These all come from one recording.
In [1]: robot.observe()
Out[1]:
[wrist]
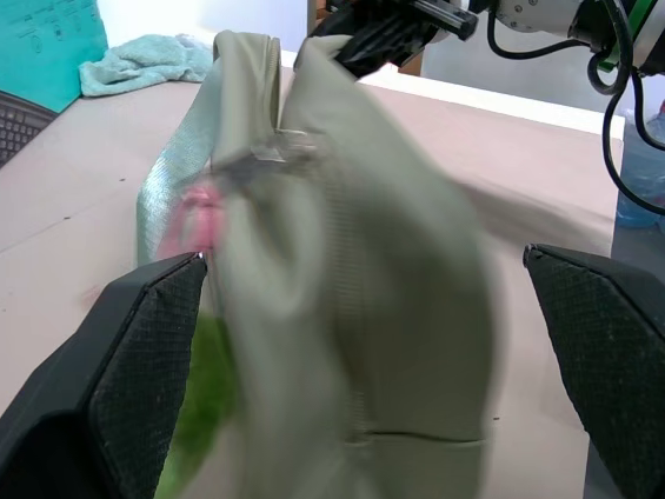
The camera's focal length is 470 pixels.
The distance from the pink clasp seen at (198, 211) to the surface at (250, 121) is 3.9 centimeters.
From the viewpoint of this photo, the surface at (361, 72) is 27.0 centimeters away.
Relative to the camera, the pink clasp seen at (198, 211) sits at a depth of 12.3 centimeters.
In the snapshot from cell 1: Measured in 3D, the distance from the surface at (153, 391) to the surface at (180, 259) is 2.9 centimeters.
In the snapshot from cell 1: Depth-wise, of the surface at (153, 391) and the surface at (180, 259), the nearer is the surface at (153, 391).
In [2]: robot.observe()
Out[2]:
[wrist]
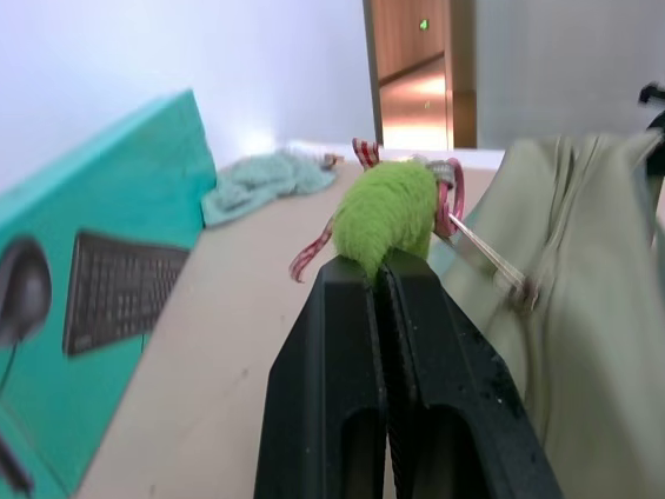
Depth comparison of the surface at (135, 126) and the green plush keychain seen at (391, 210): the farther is the surface at (135, 126).
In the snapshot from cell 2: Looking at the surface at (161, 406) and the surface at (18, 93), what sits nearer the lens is the surface at (161, 406).
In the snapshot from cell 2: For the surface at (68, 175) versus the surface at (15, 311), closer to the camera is the surface at (15, 311).
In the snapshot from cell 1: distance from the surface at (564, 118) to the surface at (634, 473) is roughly 64.1 centimeters
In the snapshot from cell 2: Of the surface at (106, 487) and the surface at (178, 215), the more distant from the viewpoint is the surface at (178, 215).
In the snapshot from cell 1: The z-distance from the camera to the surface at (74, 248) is 33.7 centimeters.
